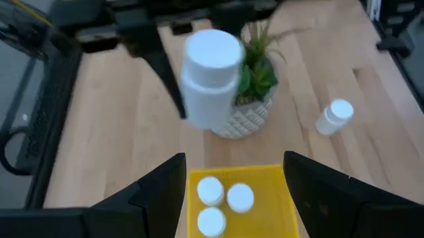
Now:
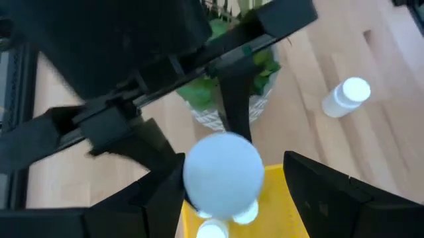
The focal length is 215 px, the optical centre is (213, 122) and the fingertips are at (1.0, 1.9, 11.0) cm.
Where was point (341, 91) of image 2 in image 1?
[330, 110]
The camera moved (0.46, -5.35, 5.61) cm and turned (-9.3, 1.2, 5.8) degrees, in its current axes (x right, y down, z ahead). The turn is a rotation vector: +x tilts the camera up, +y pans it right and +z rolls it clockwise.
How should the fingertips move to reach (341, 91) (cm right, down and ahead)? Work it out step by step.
Match in image 1: (330, 110)
Lens distortion: small
Without the rotation = (330, 110) rotated by (9.3, -1.2, -5.8) degrees = (324, 63)
Parallax in y = 63 − 91 = -28 px
Pixels from centre = 63 − 122 = -59 px
Depth = (focal length × move down − pixels from centre × move ahead) / parallax = (215 × (-5.35) − (-59) × 5.61) / (-28) = (-1150.25 − (-330.99)) / (-28) = -819.26 / (-28) = 29.3 cm
Right of the camera = (x − centre x) × depth / focal length = (341 − 213) × 29.3 / 215 = 17.4 cm
Down from the camera = (y − centre y) × depth / focal length = (91 − 122) × 29.3 / 215 = -4.2 cm
From the fingertips = (right, down, depth) − fingertips = (17.4, -4.2, 29.3) − (1.0, 1.9, 11.0) = (16.4, -6.1, 18.3) cm
Between the fingers? no
